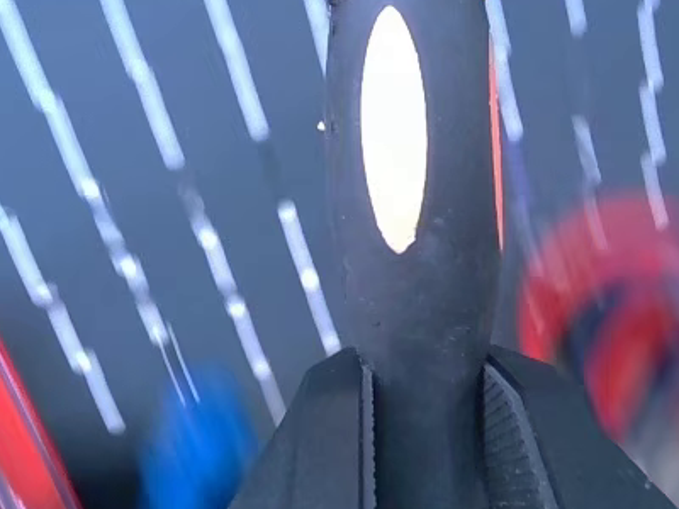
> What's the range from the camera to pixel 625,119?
It's roughly 19.2 cm from the lens.
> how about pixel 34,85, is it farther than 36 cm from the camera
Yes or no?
no
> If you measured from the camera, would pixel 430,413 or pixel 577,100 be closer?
The closer one is pixel 430,413.
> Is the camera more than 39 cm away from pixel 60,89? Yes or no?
no
